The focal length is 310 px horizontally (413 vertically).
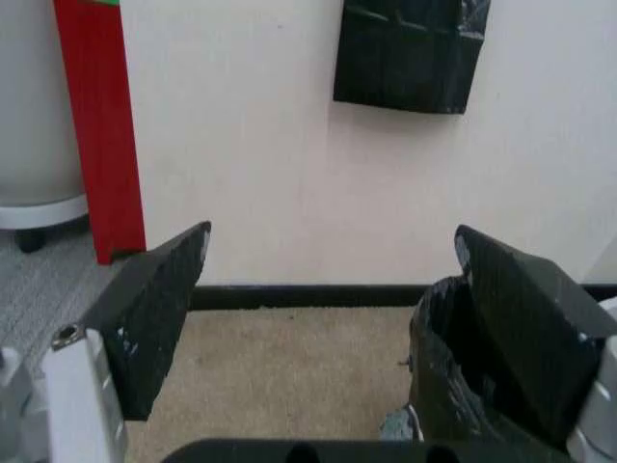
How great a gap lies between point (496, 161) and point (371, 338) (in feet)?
1.439

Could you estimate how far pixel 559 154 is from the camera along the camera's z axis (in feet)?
2.472

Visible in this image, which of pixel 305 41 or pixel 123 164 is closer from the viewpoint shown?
pixel 305 41

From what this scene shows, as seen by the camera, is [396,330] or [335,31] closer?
[335,31]

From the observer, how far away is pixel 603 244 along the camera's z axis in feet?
2.899

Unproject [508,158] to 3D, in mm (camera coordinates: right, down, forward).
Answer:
(488, -135, 738)

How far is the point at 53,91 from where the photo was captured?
73.5cm

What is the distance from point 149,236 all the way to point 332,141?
430 mm

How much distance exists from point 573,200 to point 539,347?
3.204 feet

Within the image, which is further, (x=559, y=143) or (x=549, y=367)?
(x=559, y=143)

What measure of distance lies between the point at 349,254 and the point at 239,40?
436 mm

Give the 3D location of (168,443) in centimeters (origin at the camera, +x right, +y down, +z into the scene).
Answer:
(-23.9, 27.4, 53.8)

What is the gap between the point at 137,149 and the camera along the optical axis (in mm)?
614

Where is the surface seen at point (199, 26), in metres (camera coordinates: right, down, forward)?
(-0.190, -0.278, 0.553)

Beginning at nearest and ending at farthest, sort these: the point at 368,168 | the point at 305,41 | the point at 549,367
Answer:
1. the point at 549,367
2. the point at 305,41
3. the point at 368,168

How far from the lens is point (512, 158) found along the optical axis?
740 mm

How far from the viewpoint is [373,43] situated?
57.4 cm

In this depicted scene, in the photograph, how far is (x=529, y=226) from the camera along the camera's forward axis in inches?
32.34

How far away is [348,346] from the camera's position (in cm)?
74.2

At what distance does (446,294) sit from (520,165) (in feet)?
1.542

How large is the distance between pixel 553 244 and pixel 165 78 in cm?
102.4

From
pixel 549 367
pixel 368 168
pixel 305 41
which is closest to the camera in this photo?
pixel 549 367

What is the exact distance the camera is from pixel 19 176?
0.771 m
